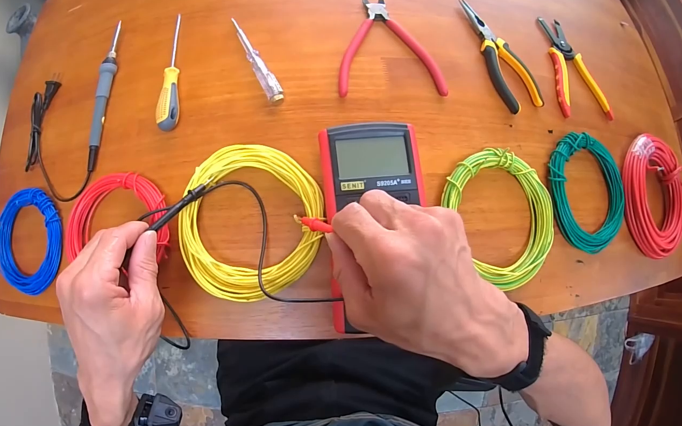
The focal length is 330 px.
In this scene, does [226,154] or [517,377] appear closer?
[517,377]

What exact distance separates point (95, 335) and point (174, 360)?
974 mm

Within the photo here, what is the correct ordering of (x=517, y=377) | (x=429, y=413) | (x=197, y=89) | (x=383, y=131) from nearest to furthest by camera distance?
(x=517, y=377)
(x=383, y=131)
(x=197, y=89)
(x=429, y=413)

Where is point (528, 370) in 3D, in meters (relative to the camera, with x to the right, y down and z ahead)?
(0.142, 0.107, 0.191)

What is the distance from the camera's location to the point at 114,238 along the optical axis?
0.192 meters

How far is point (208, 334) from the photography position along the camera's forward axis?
284 mm

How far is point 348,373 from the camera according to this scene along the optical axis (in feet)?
1.441

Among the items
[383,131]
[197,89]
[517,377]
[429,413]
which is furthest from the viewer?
[429,413]

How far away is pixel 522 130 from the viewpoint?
1.085ft

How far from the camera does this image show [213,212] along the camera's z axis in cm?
30.3

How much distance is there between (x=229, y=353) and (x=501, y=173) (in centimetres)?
45.6

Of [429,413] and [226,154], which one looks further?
[429,413]

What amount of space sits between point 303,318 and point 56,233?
0.989ft

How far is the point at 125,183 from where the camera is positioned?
0.925 ft

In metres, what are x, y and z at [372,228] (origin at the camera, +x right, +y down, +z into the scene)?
(0.019, 0.009, 0.193)

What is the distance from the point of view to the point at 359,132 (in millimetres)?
283

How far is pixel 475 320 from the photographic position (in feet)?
0.632

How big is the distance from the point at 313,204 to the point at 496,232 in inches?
7.41

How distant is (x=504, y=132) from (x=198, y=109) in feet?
1.090

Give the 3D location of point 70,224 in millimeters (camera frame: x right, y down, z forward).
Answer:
(-293, 7, 272)

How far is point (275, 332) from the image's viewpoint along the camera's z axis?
0.964ft

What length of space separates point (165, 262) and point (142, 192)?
75 mm
